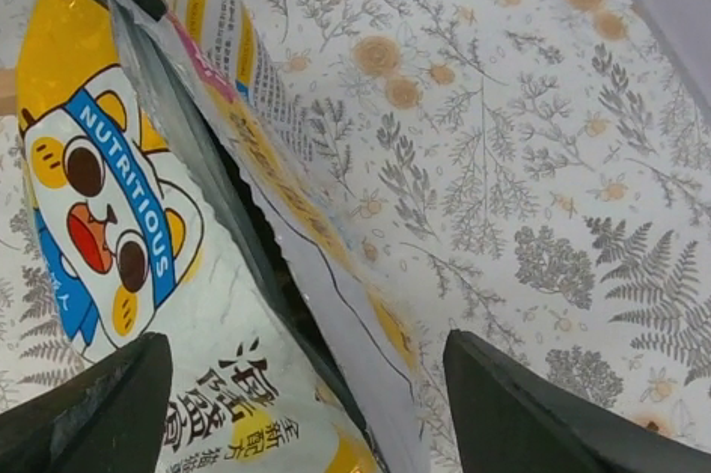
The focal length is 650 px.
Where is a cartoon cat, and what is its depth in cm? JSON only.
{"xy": [115, 216], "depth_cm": 27.5}
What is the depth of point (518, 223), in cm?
49.9
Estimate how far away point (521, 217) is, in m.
0.501
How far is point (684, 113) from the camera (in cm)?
54.1
